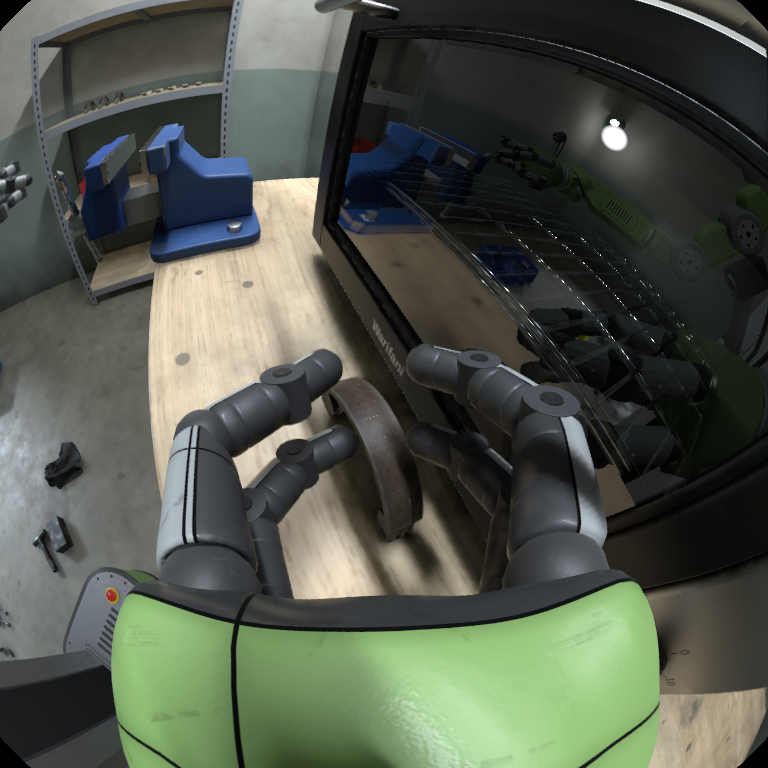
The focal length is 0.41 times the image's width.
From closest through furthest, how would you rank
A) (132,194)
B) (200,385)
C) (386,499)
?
1. (386,499)
2. (200,385)
3. (132,194)

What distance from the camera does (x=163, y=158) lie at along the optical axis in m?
0.181

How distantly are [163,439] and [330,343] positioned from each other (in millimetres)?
146

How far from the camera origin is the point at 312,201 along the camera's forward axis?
388 mm

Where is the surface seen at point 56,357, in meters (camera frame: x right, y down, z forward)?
(-1.682, -0.136, 0.980)

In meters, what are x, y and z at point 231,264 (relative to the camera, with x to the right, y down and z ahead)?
(-0.154, -0.121, 0.277)

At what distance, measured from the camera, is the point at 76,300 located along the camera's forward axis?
3.898 ft

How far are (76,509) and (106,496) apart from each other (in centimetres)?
16.6

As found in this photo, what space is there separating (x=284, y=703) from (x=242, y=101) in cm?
200.1

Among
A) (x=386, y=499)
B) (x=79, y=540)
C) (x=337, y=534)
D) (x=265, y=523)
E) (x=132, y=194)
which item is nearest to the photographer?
(x=265, y=523)

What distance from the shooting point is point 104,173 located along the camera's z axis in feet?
0.508

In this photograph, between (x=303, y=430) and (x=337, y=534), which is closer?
(x=337, y=534)

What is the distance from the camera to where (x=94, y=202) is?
0.610 feet

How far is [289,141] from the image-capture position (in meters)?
1.407

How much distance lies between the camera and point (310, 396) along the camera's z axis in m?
0.107

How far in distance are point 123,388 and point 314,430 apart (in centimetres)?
135.9

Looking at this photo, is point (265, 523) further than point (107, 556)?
No

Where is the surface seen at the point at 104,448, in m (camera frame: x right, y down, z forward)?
(-1.099, 0.254, 0.874)

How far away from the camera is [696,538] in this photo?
54mm

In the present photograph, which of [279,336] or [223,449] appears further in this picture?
[279,336]

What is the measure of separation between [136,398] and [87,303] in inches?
34.61

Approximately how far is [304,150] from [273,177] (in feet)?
0.833

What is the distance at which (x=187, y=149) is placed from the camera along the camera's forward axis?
23.3 centimetres
